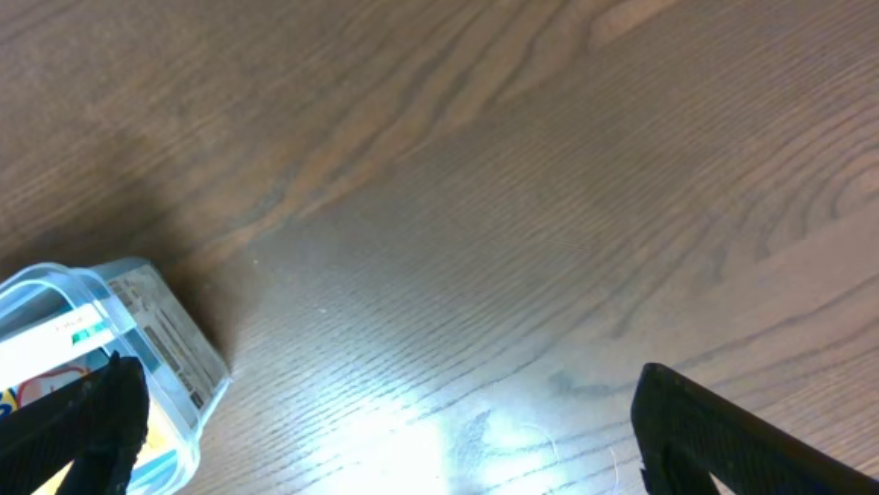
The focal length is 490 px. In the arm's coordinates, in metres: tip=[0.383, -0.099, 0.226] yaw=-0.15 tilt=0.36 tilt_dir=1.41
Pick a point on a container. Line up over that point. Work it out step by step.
Container: pixel (122, 287)
Spot straight below the gripper: (388, 248)
Offset right in the picture ≈ -0.152 m
Offset up in the picture ≈ -0.018 m
Picture right, in the arm's axes = (cos(yaw), sin(yaw)) = (cos(-0.15), sin(-0.15)) = (0.989, -0.149)
Picture up, in the arm's axes = (-sin(yaw), cos(yaw)) = (0.149, 0.989)
Move = offset right * picture right + offset up * picture up = -0.152 * (0.989, -0.149) + (-0.018) * (0.149, 0.989) = (-0.153, 0.005) m
New position = tip + move = (0.383, -0.099) + (-0.153, 0.005) = (0.230, -0.094) m
Distance to move = sqrt((-0.153)^2 + 0.005^2) = 0.153 m
Already lined up (within 0.02 m)? 0.153 >= 0.02, so no
